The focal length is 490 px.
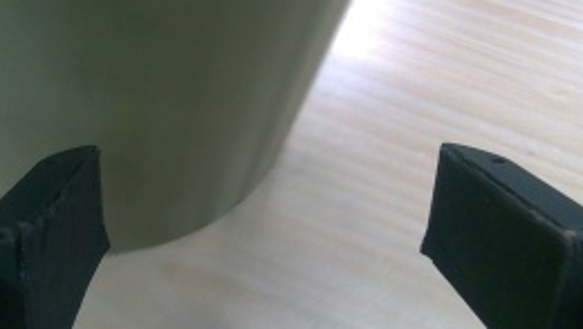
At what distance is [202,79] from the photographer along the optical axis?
0.103 m

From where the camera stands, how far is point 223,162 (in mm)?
142

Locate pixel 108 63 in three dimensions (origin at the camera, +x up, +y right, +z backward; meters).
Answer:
(0.019, -0.034, -0.087)

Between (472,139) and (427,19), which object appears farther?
(427,19)

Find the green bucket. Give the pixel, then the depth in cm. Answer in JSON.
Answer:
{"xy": [117, 27], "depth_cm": 8.1}

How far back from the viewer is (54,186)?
74 mm

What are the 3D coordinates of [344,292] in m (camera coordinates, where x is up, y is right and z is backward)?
(-0.044, 0.017, -0.174)

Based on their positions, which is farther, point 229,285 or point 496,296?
point 229,285

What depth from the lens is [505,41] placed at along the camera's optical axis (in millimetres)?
278

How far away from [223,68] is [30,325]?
63 millimetres

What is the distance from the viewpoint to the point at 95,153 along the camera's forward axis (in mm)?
87

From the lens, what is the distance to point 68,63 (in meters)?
0.084

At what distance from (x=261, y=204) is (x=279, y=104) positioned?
0.183ft

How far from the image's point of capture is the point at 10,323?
0.204ft

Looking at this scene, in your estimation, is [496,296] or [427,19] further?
[427,19]

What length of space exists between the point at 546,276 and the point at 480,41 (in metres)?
0.223

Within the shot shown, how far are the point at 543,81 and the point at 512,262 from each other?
0.689 ft

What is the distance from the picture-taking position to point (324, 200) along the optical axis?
19.4cm
